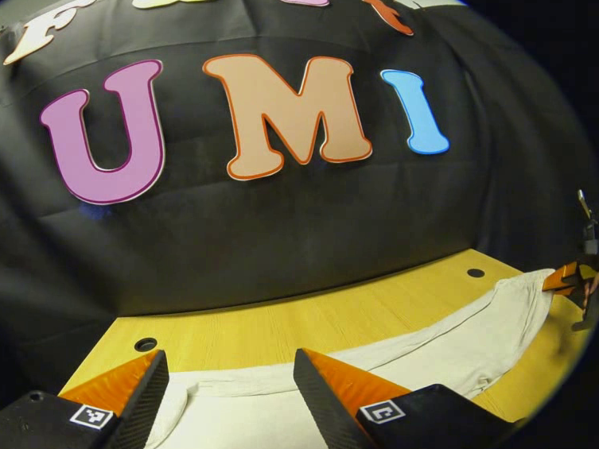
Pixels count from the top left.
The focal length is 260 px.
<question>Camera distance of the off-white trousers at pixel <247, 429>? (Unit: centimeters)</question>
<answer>Around 21.4 cm.</answer>
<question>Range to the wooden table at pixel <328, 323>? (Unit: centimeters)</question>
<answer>Around 47.7 cm.</answer>
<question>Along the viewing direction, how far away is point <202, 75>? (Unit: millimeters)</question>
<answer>Around 395 mm.</answer>
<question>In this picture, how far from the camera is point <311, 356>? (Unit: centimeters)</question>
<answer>Around 12.5 cm.</answer>
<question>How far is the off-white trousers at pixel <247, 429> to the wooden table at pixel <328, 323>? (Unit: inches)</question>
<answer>Around 11.5 in.</answer>
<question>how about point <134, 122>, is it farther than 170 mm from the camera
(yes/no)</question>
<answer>Yes.</answer>
